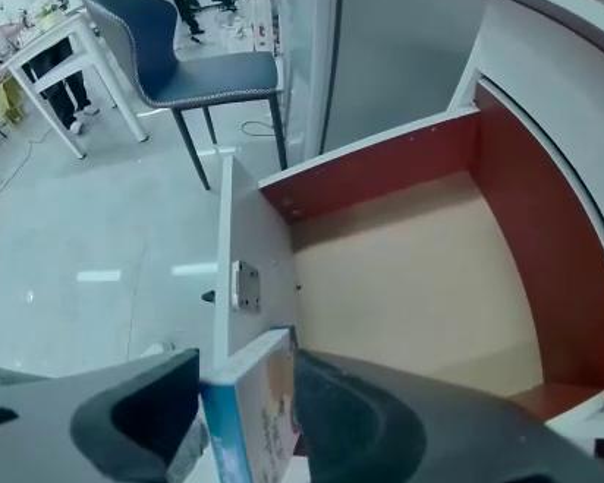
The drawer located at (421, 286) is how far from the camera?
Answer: ~0.255 meters.
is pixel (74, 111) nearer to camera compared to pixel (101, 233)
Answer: No.
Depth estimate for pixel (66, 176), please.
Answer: ~0.874 meters.
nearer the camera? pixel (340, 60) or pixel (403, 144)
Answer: Pixel (403, 144).
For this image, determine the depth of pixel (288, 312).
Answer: ~0.254 meters.
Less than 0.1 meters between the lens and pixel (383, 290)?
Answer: No.
